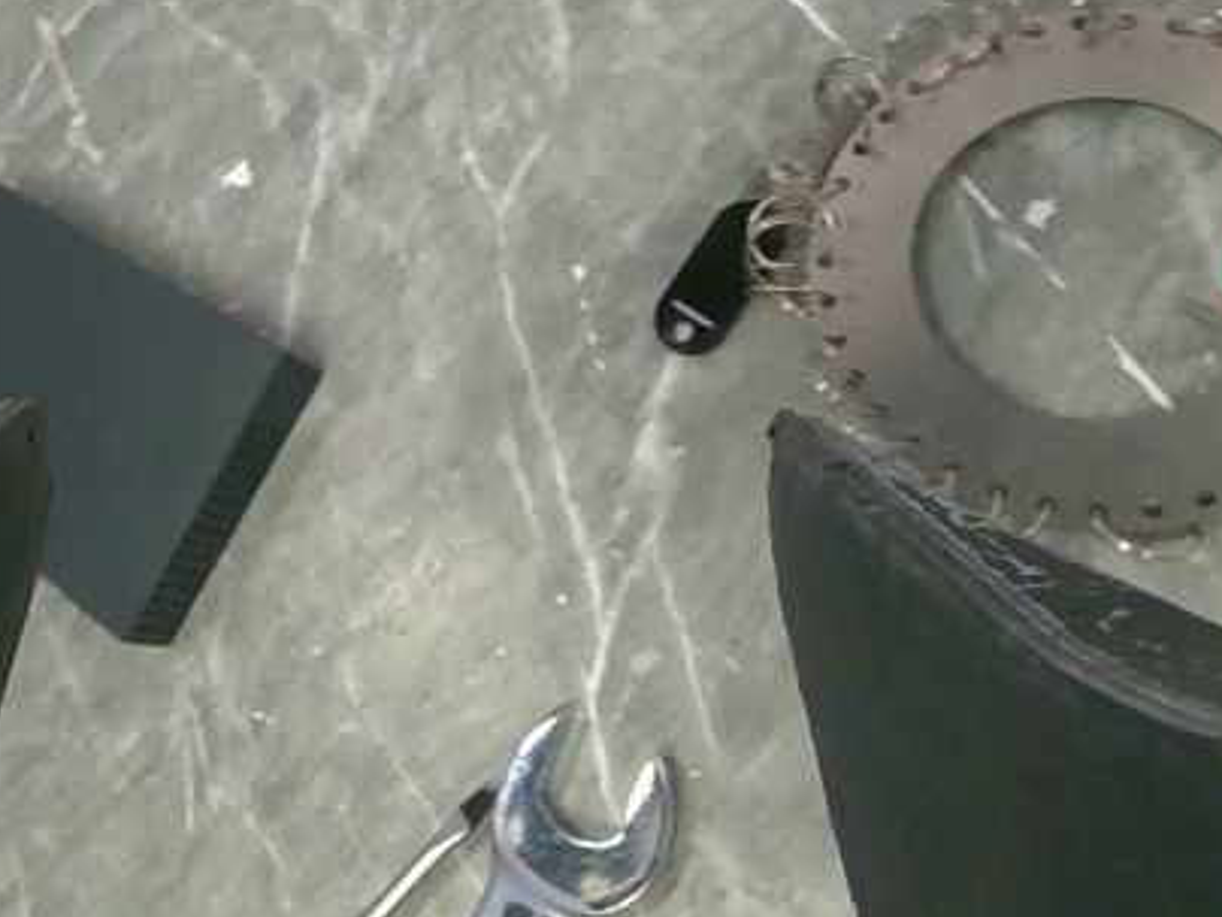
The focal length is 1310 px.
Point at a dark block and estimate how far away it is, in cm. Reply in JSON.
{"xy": [37, 319], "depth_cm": 44.7}
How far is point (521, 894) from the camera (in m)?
0.335
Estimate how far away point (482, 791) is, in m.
0.354
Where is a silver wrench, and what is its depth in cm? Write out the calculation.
Location: (570, 879)
Endpoints: (495, 853), (640, 907)
Size in the image = √((640 - 495)² + (907 - 853)²) = 155 px
Physical size ≈ 3.9 cm
Depth = focal length × physical size / size in the image = 1310 × 3.9 / 155 = 33.0 cm
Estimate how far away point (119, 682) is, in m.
0.416
